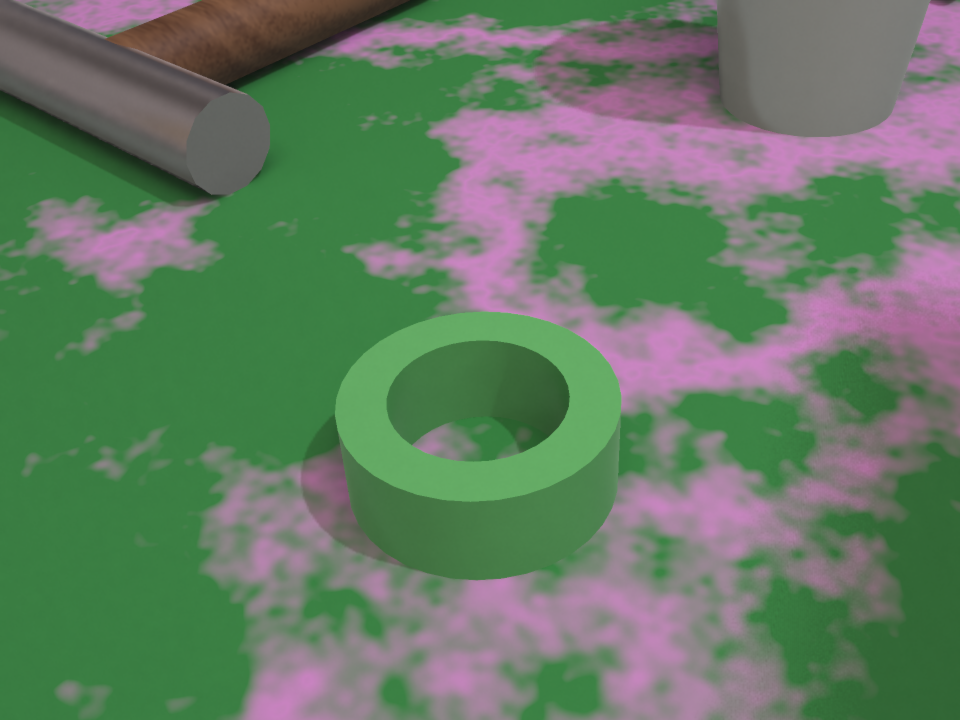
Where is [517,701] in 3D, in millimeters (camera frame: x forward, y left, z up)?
(168, -6, -52)

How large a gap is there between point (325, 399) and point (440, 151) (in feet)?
0.339

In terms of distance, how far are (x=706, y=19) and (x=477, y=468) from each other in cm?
23.6

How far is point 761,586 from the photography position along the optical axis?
0.182m

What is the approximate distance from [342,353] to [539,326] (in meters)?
0.049

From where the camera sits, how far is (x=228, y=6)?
0.326m

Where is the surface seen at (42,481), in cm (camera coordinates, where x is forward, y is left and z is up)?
(21.0, 8.3, -2.3)

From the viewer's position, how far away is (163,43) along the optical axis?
0.311 meters

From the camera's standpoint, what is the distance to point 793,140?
298 mm

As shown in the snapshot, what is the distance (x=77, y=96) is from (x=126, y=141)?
2.2 cm

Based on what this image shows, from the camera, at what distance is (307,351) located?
0.237m

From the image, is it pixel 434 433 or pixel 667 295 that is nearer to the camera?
pixel 434 433

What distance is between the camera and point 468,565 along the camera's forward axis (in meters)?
0.184

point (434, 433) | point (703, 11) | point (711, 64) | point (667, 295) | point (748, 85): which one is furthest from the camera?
point (703, 11)

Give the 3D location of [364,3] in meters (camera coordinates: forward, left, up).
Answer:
(0.357, 0.037, 0.115)

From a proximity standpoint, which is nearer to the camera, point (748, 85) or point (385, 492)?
point (385, 492)

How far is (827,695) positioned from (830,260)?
0.117m

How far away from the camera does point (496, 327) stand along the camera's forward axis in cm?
20.9

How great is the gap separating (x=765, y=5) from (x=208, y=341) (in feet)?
0.527

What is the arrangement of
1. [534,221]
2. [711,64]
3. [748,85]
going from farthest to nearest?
[711,64]
[748,85]
[534,221]

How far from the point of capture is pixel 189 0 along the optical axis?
0.397m

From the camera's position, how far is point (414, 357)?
0.665ft
